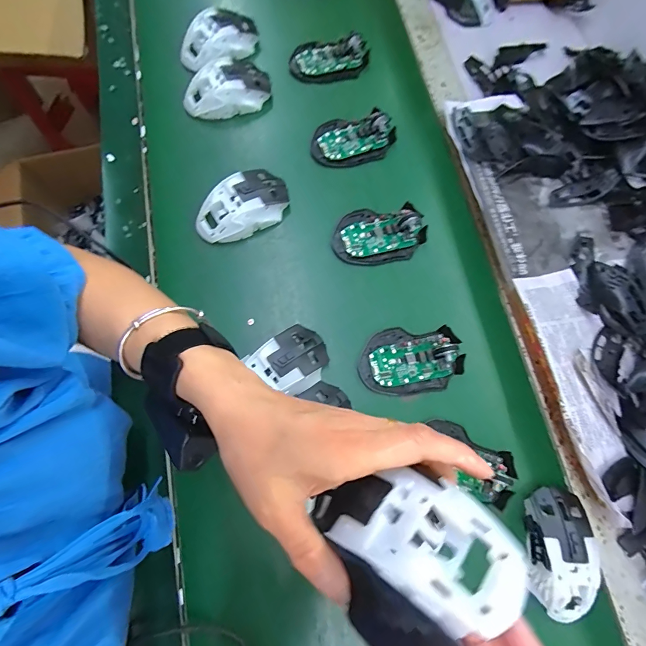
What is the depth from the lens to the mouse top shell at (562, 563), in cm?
35.8
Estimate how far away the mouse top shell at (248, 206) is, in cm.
44.5
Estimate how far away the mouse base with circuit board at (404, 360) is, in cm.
40.7
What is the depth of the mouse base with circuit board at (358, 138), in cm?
49.0
